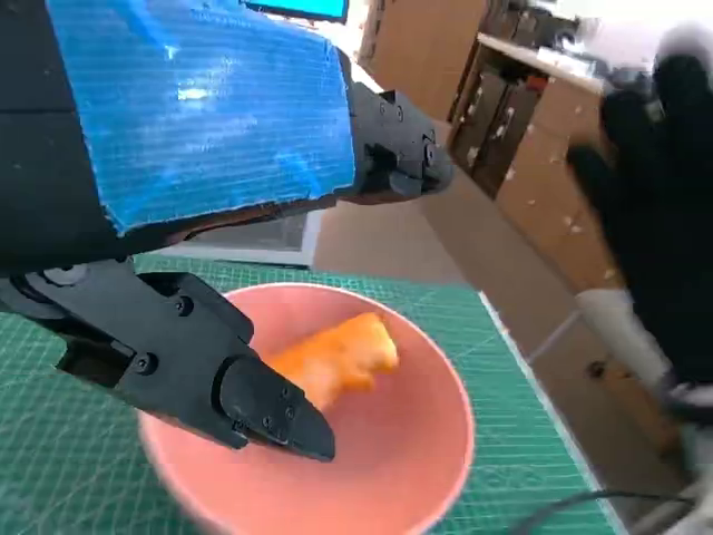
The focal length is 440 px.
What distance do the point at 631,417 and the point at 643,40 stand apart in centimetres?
194.4

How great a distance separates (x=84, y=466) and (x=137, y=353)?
0.896 ft

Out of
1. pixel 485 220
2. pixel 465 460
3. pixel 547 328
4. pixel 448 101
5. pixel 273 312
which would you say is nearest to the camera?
pixel 465 460

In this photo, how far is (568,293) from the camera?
199.7 cm

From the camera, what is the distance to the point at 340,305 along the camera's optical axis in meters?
0.33

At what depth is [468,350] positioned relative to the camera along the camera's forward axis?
1.545 ft

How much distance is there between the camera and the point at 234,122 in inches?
2.50

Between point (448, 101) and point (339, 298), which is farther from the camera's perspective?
point (448, 101)

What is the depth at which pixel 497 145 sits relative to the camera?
2.76m

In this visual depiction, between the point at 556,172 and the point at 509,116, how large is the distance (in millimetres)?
663

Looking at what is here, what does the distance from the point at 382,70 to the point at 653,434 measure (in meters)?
3.04

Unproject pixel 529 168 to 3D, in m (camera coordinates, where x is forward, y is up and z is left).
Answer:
(2.383, 0.555, -0.956)

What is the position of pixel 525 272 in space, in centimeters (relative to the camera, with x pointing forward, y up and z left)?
(207.3, -1.1, -80.9)

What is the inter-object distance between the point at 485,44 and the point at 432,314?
3136mm

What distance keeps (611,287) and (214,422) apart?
2064 mm

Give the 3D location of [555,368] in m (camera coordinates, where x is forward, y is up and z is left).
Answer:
(1.590, -0.359, -0.732)

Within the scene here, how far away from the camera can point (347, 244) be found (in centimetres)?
190.3

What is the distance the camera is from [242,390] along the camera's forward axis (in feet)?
0.30

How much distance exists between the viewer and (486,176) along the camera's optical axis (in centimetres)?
284.1

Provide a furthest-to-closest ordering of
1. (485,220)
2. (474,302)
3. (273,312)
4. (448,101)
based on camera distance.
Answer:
(448,101), (485,220), (474,302), (273,312)

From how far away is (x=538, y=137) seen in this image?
7.666ft

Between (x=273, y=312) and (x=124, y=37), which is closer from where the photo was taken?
(x=124, y=37)
